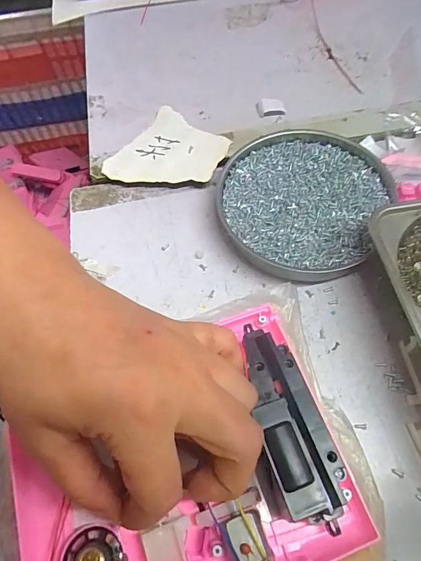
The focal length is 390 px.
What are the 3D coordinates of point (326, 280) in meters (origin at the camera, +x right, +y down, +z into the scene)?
(0.088, 0.000, 0.294)

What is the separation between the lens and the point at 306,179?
326 mm

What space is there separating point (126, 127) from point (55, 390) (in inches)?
11.62

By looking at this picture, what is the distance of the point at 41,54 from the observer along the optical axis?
1001 mm

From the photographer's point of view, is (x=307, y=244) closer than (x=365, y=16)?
Yes

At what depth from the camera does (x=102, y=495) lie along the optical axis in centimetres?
17.3

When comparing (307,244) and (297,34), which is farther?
(297,34)

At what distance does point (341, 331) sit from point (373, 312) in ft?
0.091

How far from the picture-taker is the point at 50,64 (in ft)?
3.365

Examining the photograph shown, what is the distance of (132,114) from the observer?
1.246 feet

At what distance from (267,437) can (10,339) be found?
4.73 inches

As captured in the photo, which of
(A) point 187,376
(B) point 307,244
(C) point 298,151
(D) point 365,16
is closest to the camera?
(A) point 187,376

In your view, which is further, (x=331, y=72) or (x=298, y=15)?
(x=298, y=15)

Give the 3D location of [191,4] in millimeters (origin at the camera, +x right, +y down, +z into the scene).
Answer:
(-23, -340, 477)

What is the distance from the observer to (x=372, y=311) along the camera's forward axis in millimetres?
281

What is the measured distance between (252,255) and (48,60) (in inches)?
40.42

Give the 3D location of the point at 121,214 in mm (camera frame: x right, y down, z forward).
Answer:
(-76, -57, 333)

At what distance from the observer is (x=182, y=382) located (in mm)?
162

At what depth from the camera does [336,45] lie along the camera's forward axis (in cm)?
41.6

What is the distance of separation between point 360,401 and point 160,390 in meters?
0.159

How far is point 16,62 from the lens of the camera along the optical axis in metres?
1.009

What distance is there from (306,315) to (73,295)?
0.173 metres

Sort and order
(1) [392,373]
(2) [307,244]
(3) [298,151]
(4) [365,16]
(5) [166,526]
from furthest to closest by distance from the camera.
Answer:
(4) [365,16] → (3) [298,151] → (2) [307,244] → (1) [392,373] → (5) [166,526]
